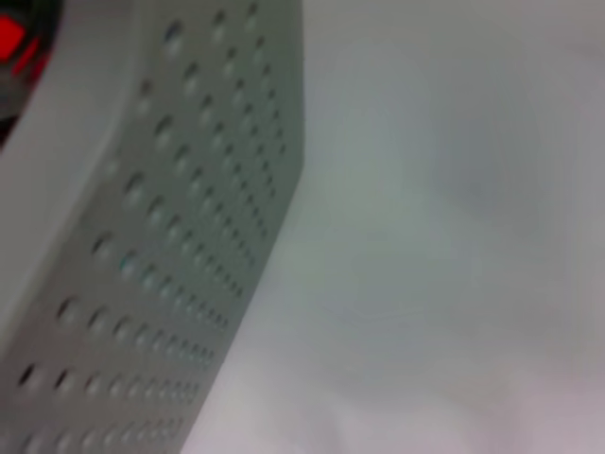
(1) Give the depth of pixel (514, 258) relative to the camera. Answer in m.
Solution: 0.216 metres
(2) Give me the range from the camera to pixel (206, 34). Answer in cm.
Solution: 8.6 centimetres
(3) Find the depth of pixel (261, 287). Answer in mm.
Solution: 219 millimetres
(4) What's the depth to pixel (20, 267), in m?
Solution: 0.059 metres
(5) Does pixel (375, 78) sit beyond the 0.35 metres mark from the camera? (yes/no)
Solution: no
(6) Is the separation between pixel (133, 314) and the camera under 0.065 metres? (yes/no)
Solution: no
